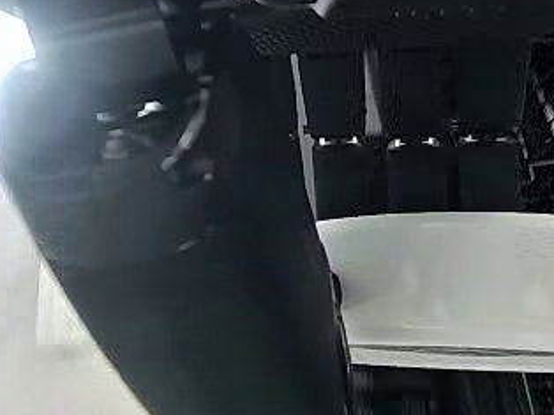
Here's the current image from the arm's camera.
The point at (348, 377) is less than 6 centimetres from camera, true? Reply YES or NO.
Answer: NO
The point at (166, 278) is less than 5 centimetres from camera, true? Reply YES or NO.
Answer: NO
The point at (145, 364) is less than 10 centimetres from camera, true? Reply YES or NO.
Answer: YES
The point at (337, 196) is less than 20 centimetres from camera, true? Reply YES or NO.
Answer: YES
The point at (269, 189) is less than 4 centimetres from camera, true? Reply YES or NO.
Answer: NO
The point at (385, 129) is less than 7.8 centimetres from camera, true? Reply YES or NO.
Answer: NO
